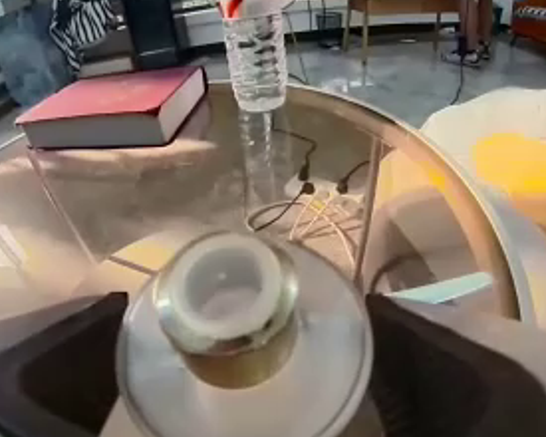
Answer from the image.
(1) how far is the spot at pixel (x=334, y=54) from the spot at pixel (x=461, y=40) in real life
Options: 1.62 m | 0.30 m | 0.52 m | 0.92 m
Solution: 0.92 m
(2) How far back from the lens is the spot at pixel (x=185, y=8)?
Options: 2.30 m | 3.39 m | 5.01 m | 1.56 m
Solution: 2.30 m
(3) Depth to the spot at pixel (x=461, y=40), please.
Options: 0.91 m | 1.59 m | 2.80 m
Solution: 1.59 m
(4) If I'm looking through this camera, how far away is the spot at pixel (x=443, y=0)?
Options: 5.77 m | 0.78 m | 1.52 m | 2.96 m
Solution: 1.52 m
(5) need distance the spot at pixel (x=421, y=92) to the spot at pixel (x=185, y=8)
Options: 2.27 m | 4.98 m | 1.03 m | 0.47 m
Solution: 2.27 m
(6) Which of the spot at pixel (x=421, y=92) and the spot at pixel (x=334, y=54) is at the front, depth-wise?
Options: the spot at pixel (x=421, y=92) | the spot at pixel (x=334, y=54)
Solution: the spot at pixel (x=421, y=92)
